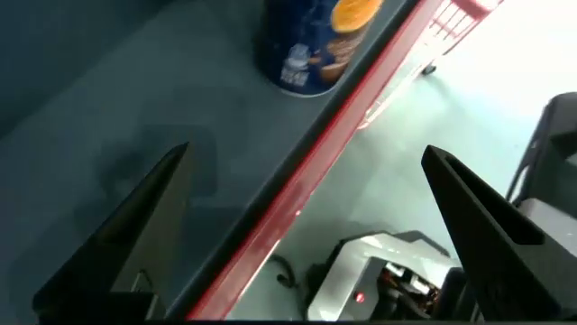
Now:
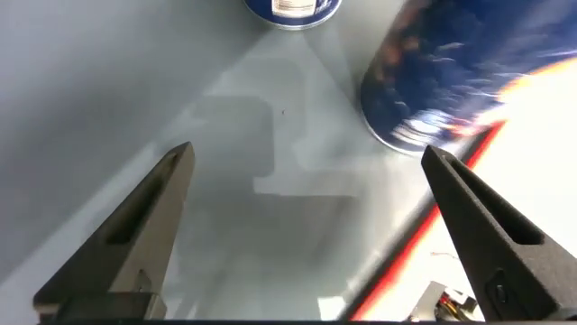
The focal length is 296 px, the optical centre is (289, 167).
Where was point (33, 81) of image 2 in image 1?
out of view
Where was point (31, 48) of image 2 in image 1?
out of view
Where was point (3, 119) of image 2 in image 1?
out of view
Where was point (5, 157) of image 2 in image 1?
out of view
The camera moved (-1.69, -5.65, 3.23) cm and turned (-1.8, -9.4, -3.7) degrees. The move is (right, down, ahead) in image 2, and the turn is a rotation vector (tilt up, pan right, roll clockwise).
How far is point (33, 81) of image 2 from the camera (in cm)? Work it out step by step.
Match in image 1: out of view, so can't triangulate
Depth by eye ≈ 19.0 cm
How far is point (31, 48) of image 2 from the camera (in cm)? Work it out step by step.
Match in image 1: out of view, so can't triangulate
Depth by eye ≈ 19.7 cm
